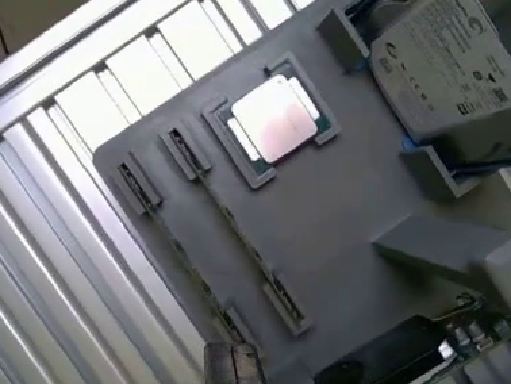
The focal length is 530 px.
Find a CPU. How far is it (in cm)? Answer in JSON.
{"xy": [275, 121], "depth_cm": 31.5}
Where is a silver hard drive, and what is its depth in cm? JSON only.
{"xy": [452, 53], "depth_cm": 23.8}
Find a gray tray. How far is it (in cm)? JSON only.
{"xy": [365, 203], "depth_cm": 32.9}
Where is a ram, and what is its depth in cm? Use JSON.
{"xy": [239, 235], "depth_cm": 32.8}
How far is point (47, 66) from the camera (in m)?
0.34
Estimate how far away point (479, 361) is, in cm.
34.3
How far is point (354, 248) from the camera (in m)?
0.33
